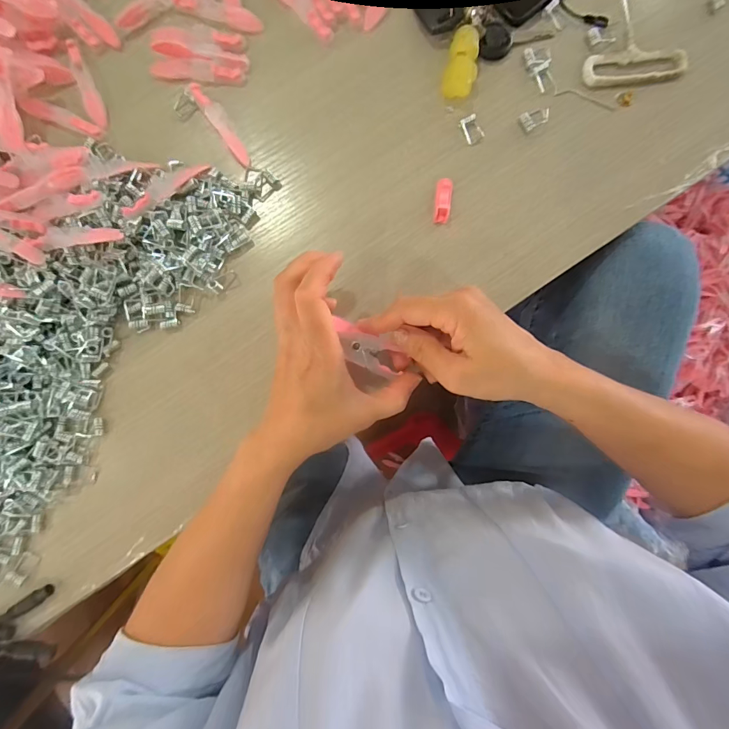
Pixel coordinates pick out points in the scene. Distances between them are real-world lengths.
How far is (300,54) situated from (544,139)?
8.50 inches

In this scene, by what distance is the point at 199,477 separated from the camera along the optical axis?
0.31 m

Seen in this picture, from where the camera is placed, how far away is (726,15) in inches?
12.93

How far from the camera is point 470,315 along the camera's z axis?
242 mm

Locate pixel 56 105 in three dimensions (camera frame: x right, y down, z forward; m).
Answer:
(-0.262, -0.221, 0.334)

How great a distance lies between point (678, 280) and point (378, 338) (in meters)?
0.24

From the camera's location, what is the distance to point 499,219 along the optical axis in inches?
12.73

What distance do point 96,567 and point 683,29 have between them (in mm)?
657

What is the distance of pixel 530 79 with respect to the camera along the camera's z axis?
0.33 meters

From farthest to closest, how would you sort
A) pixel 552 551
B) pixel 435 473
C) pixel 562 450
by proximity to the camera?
pixel 435 473
pixel 562 450
pixel 552 551

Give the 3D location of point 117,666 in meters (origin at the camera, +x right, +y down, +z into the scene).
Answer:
(-0.158, 0.193, 0.252)

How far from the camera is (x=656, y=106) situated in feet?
1.07

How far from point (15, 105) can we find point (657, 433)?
0.53 metres

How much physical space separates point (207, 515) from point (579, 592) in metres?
0.23

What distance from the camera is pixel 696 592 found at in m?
0.19

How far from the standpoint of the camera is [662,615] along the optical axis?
0.19m

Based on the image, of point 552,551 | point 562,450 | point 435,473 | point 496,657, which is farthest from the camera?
point 435,473

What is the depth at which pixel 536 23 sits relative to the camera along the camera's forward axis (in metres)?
0.33

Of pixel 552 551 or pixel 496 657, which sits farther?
pixel 552 551

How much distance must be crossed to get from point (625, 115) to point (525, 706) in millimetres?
419

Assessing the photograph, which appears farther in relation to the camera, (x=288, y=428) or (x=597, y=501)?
(x=597, y=501)

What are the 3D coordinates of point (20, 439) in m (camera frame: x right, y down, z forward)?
(-0.261, 0.057, 0.298)

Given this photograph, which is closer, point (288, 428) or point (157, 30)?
point (288, 428)
